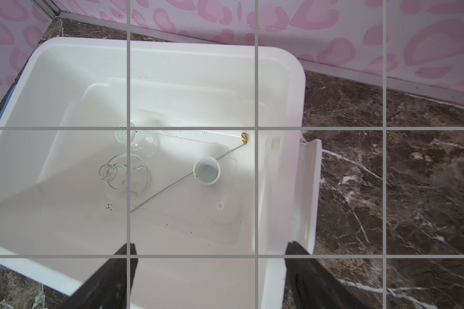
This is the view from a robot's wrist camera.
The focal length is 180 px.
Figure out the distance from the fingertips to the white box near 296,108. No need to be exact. 13 centimetres
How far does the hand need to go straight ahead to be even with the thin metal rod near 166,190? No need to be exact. 20 centimetres
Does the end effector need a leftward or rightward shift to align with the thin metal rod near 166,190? left
